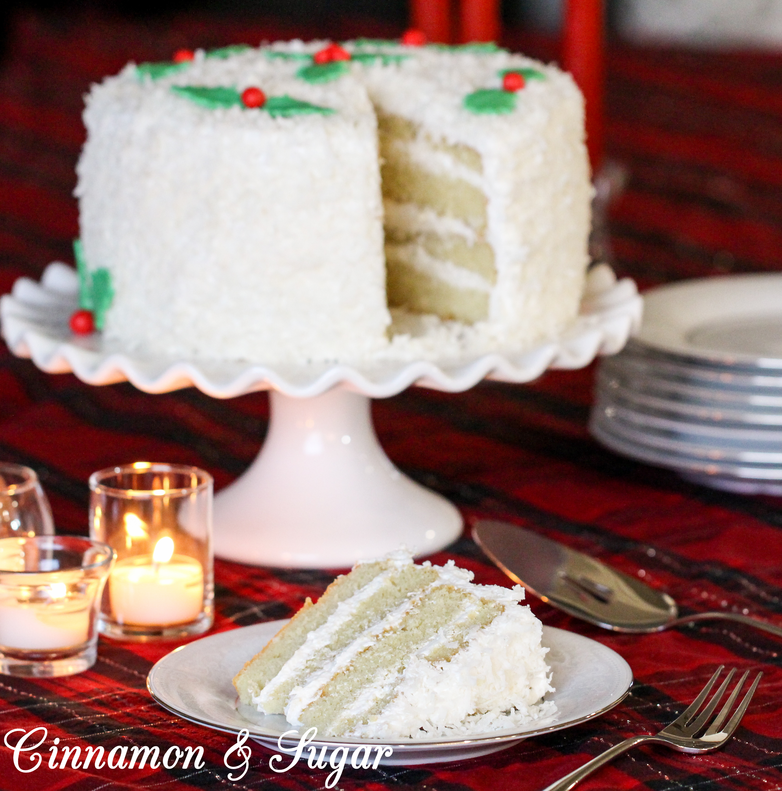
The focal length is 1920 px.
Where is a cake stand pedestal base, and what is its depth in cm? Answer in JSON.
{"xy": [326, 494], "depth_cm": 88.3}
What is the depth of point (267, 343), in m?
0.830
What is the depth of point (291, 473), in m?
0.890
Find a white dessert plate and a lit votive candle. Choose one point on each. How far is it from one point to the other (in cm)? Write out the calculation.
White dessert plate: at (230, 652), depth ≈ 69.2 cm
Lit votive candle: at (156, 588), depth ≈ 74.7 cm
Offset in the image plane ≈ 3.8 cm
Depth offset = 74.7 - 69.2 = 5.5 cm
Total distance = sqrt(offset in the image plane^2 + depth offset^2) = sqrt(3.8^2 + 5.5^2) = 6.7 cm
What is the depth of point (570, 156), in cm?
88.1
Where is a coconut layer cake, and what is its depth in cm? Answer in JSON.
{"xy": [334, 202], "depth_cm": 81.7}
